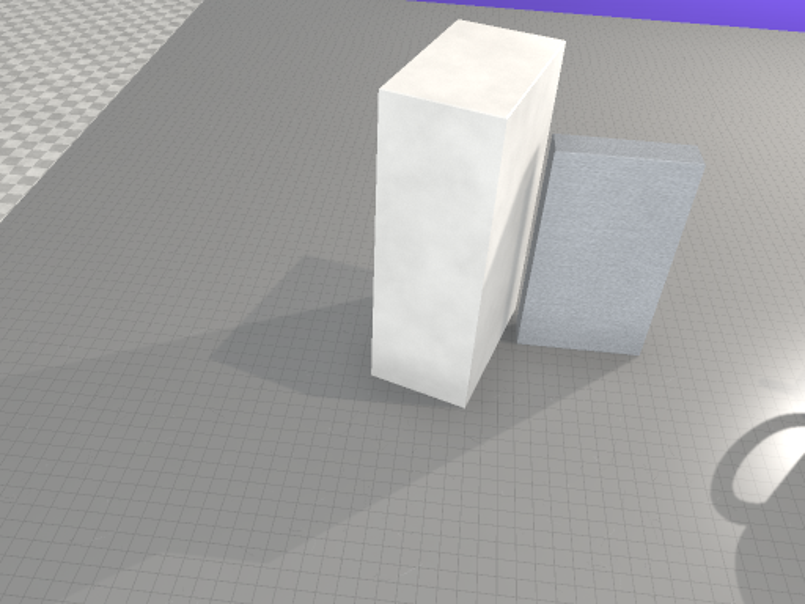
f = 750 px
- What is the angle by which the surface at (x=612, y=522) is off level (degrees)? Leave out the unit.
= 0
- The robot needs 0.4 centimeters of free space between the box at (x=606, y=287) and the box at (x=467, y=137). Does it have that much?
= Yes.
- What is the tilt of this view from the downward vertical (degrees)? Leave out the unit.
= 50
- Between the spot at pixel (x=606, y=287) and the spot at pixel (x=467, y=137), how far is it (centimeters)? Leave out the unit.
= 19.8
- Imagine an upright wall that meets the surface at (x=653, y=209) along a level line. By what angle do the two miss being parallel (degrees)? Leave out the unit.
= 0
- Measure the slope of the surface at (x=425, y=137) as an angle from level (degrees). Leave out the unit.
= 90
